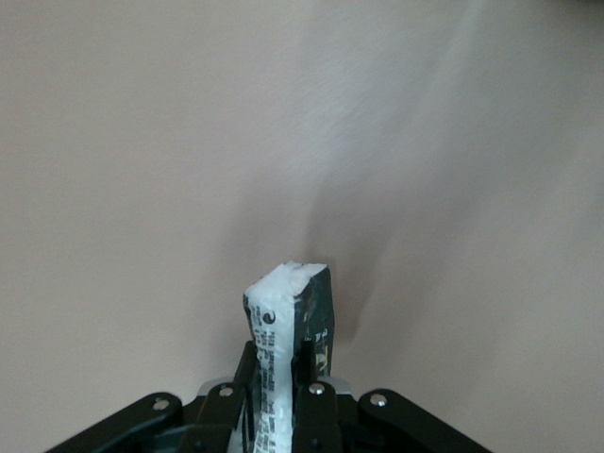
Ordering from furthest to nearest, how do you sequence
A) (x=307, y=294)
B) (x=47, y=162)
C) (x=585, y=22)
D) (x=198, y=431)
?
(x=47, y=162), (x=585, y=22), (x=307, y=294), (x=198, y=431)

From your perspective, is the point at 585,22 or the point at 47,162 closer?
the point at 585,22

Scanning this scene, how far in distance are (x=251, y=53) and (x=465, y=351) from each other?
0.19 meters

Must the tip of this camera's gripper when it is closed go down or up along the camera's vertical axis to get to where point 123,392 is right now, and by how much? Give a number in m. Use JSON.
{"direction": "down", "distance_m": 0.037}

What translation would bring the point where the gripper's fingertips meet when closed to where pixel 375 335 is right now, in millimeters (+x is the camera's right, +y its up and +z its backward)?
(49, 1, -35)

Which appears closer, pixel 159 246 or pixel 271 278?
pixel 271 278

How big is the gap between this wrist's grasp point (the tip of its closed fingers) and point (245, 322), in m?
0.05

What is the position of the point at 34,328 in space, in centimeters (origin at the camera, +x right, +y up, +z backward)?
(-15.8, -5.9, -21.2)

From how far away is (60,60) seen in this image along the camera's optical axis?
0.638 ft

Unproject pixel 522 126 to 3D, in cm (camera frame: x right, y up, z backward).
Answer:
(11.0, 5.1, -18.3)

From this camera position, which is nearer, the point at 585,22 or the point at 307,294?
the point at 307,294

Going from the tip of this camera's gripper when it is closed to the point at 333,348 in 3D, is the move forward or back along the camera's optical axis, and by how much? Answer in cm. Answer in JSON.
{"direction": "forward", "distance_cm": 3.8}

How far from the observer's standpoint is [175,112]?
193 millimetres

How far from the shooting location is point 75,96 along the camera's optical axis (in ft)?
0.64

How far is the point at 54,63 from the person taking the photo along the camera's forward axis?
0.639ft

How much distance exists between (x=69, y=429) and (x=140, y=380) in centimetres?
5.6

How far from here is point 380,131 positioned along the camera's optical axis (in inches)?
7.37

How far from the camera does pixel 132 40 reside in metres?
0.19

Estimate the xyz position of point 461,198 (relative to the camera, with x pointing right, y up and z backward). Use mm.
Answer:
(82, 15, -188)

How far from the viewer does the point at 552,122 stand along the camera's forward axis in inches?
7.14

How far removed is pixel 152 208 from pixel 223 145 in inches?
2.05

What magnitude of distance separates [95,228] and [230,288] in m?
0.08

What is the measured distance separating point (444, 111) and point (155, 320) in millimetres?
193

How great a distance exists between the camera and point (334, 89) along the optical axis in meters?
0.19

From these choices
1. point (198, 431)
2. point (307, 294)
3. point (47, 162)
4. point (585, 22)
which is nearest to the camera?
point (198, 431)

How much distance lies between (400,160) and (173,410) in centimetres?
14.9

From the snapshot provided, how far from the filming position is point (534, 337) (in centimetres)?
19.3
